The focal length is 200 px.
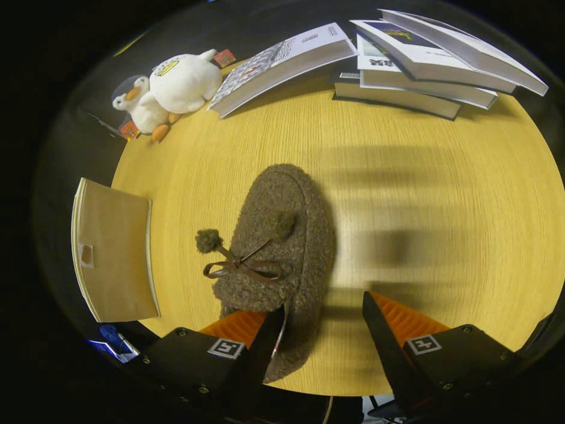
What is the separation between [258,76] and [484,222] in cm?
33.5

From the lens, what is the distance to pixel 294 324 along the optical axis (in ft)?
0.395

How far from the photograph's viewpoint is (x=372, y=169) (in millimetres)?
186

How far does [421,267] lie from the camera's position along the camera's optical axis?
0.145 m

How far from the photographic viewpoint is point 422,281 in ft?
0.464

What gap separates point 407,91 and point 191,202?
1.073ft

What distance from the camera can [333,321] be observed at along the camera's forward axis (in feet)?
0.542

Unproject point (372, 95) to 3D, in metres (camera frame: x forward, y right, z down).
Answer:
(0.182, 0.099, -0.165)

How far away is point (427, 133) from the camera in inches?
6.57

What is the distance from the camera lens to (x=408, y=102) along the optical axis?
0.542 feet

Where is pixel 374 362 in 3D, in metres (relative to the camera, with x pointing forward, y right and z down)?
(0.134, 0.086, 0.188)

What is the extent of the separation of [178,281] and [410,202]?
0.335m

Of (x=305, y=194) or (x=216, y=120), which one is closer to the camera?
(x=305, y=194)

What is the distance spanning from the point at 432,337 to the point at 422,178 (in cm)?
17.3

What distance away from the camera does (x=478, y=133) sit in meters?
0.136

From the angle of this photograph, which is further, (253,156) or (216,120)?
(216,120)

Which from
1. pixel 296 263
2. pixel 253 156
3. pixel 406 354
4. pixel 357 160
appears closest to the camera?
pixel 406 354

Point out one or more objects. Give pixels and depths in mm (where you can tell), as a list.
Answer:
- white plush duck [173, 87]
- beige fabric storage box [113, 247]
- yellow wooden table [443, 193]: 150 mm
- brown fuzzy shoe [287, 236]: 140 mm
